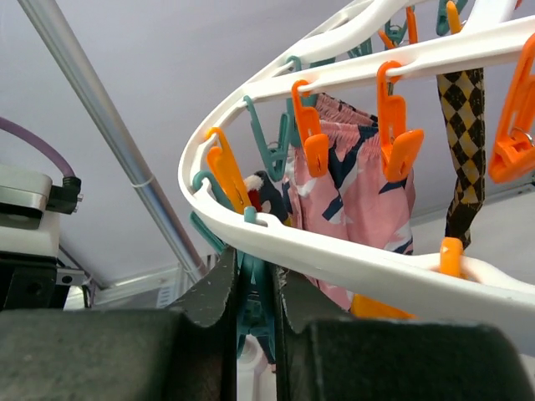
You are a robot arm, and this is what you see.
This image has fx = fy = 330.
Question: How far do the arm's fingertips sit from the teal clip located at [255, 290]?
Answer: The straight-line distance between the gripper tips and the teal clip located at [255, 290] is 34 mm.

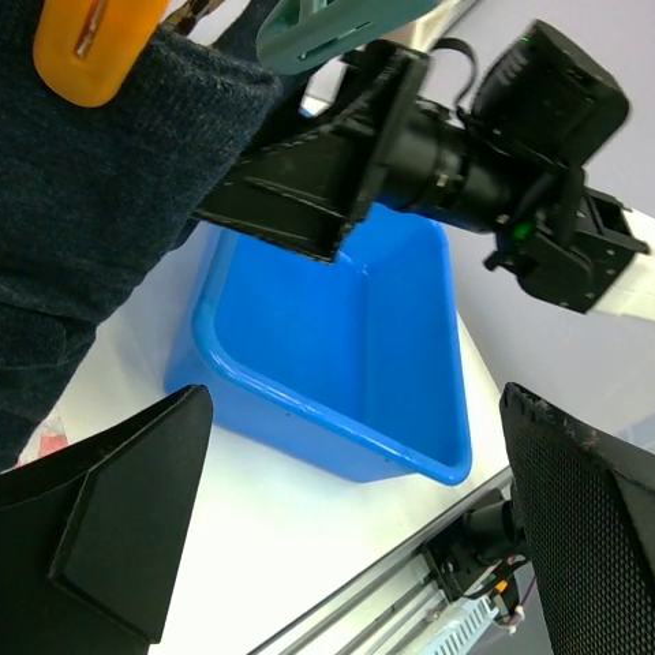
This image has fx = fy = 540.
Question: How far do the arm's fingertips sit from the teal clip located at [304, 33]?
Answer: The straight-line distance between the gripper tips and the teal clip located at [304, 33] is 96 mm.

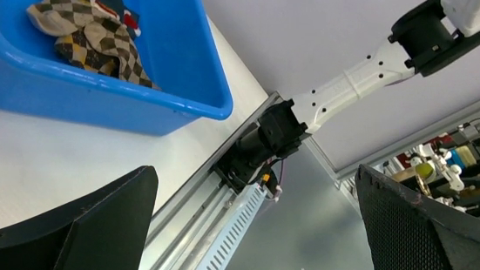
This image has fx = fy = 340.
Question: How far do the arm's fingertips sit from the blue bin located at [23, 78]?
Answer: The straight-line distance between the gripper tips and the blue bin located at [23, 78] is 284 mm.

